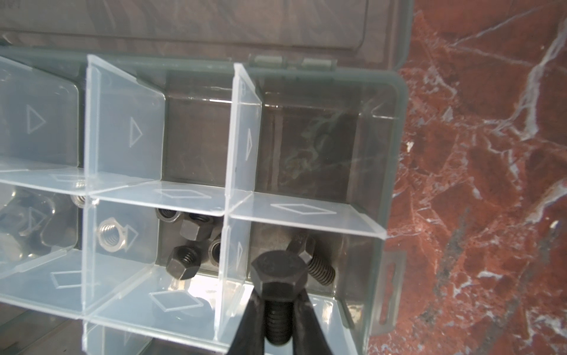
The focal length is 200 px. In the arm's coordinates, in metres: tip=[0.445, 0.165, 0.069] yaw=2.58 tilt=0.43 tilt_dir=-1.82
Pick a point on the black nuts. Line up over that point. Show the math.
Black nuts: at (184, 265)
Spot straight below the gripper: (274, 293)
Gap right in the picture ≈ -0.066 m
Gap up in the picture ≈ -0.007 m (measured in the arm's xy plane; from this camera angle, the point appears above the landing spot)
Picture right, in the arm's axes = (cos(yaw), sin(yaw)) = (cos(2.58), sin(2.58)) = (-0.846, 0.533)
Picture up, in the arm's axes = (-sin(yaw), cos(yaw)) = (-0.533, -0.846)
Move = gap right × picture right + gap up × picture up = -0.066 × (-0.846, 0.533) + (-0.007) × (-0.533, -0.846) = (0.060, -0.029) m
Target = tip + move = (0.445, 0.165) + (0.060, -0.029) = (0.505, 0.136) m
Distance to move = √(0.060² + (-0.029)²) = 0.067 m
Lined up before the move (within 0.02 m)? 0.067 ≥ 0.02, so no
